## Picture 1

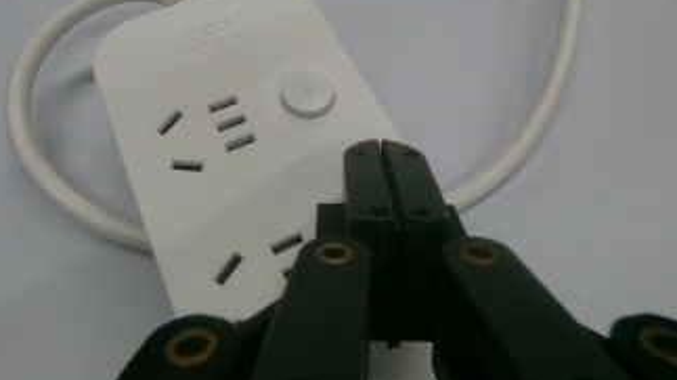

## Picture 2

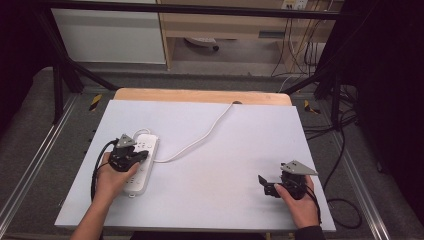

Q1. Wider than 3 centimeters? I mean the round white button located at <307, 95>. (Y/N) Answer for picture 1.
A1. N.

